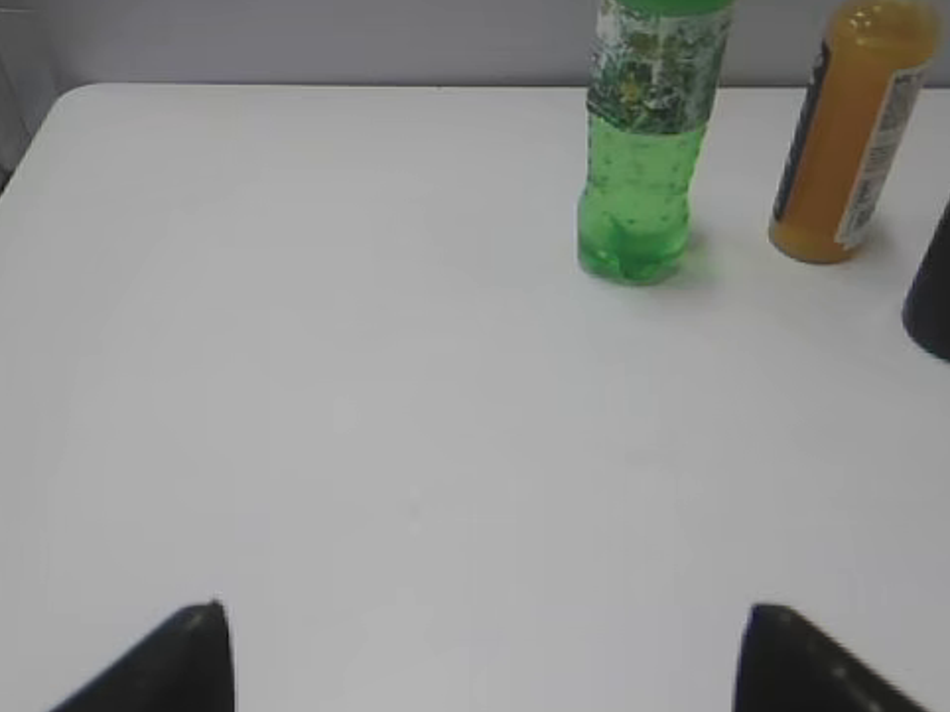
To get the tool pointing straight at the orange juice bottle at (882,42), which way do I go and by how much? Right 17.5 cm and up 7.8 cm
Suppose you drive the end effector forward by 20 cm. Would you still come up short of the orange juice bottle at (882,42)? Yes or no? Yes
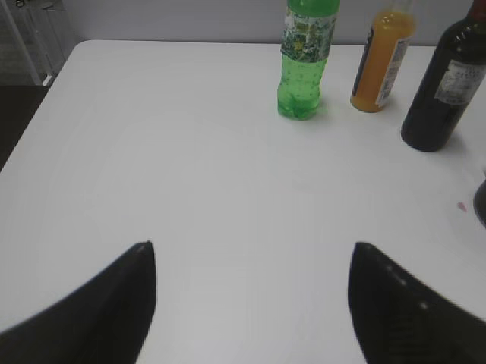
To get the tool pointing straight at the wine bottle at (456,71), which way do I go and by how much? Right 20.7 cm and up 3.4 cm
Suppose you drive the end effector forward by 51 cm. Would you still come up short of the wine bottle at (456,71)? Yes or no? No
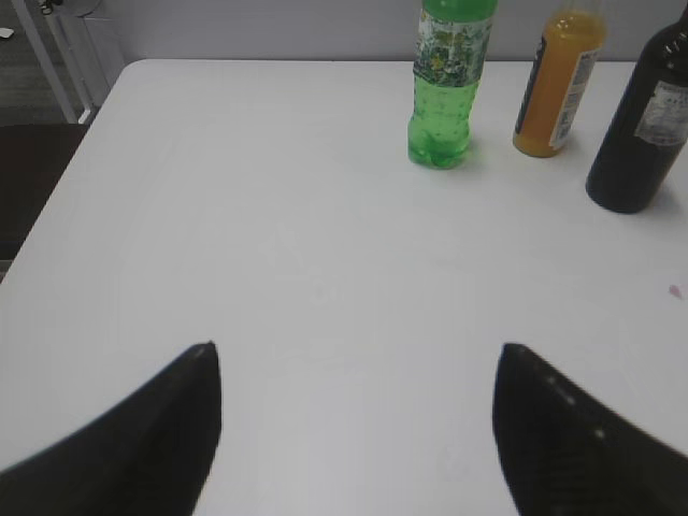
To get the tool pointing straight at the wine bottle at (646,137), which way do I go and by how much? Right 21.7 cm and up 0.8 cm
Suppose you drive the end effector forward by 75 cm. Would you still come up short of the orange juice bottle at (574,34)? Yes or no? No
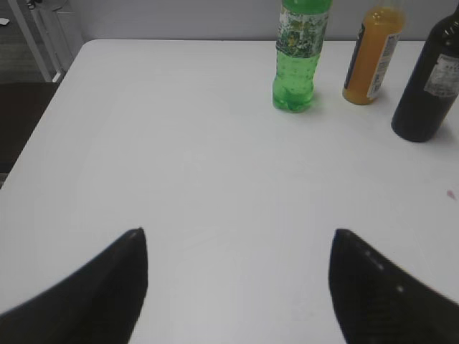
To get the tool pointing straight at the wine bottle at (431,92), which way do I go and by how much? Right 21.7 cm and up 0.7 cm
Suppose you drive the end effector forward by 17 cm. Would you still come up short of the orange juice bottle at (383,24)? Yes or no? Yes
